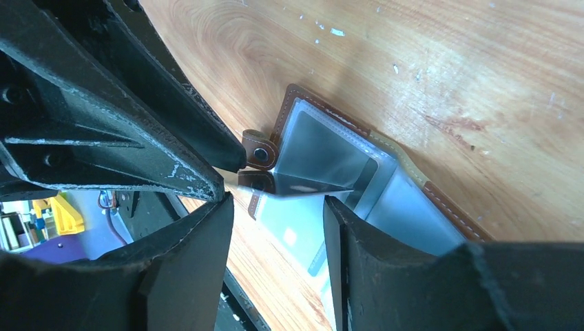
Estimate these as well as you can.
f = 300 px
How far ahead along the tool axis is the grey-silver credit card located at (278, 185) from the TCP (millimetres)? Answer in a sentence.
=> The axial distance from the jaws to the grey-silver credit card located at (278, 185) is 7 mm.
